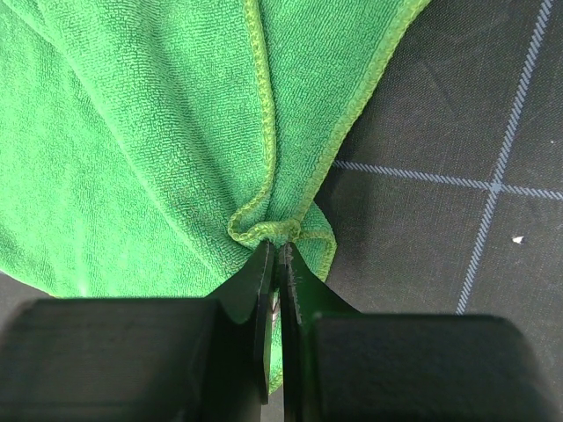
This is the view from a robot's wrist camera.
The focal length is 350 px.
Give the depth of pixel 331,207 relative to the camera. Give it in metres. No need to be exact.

Its depth is about 0.16 m.

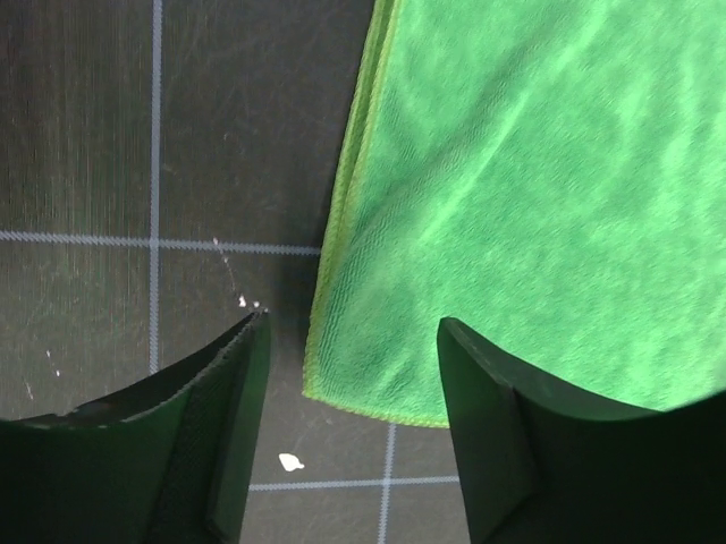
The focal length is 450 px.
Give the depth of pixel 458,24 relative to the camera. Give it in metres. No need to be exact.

Its depth is about 0.18 m.

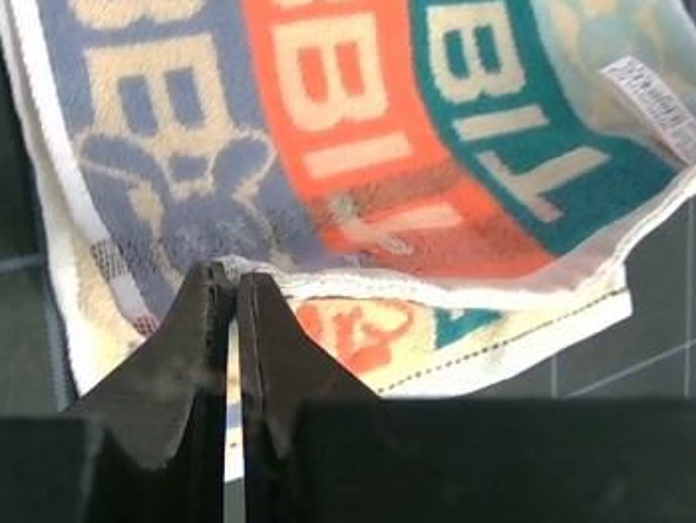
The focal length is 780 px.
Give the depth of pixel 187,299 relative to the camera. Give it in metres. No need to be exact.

Its depth is about 0.13 m.

